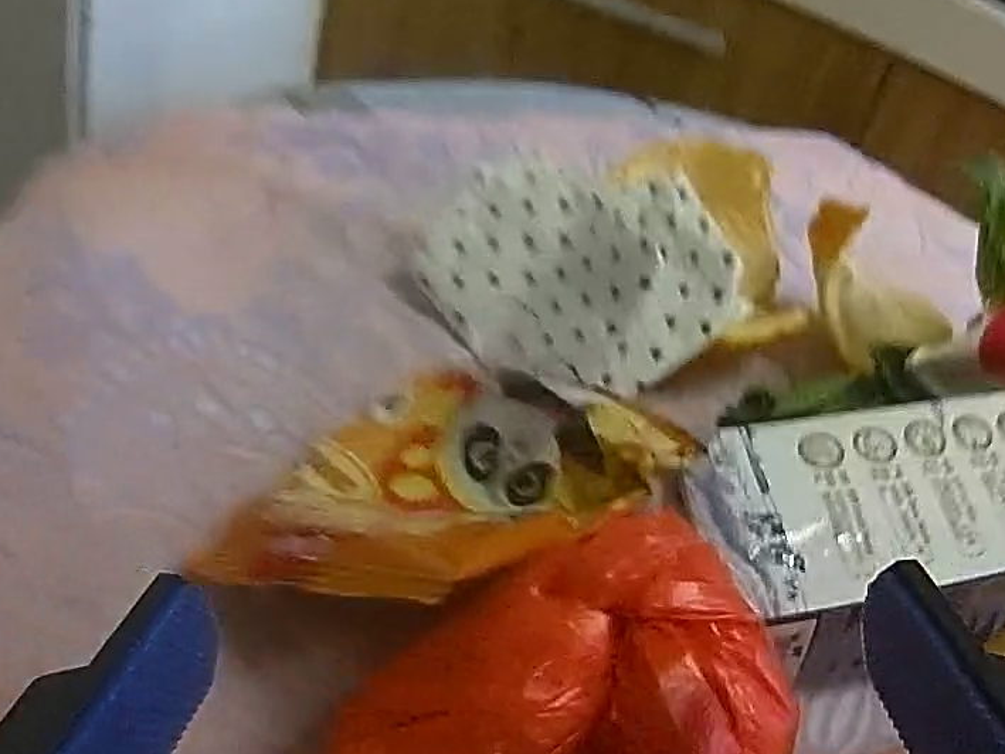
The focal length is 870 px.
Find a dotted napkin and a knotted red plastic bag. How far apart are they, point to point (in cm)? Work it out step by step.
Dotted napkin: at (556, 272), depth ≈ 25.6 cm
Knotted red plastic bag: at (563, 746), depth ≈ 13.3 cm
Offset in the image plane ≈ 8.7 cm
Depth offset = 25.6 - 13.3 = 12.3 cm
Straight-line distance = sqrt(offset in the image plane^2 + depth offset^2) = sqrt(8.7^2 + 12.3^2) = 15.1 cm
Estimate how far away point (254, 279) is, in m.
0.26
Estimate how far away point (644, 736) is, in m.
0.13
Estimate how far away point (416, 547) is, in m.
0.16
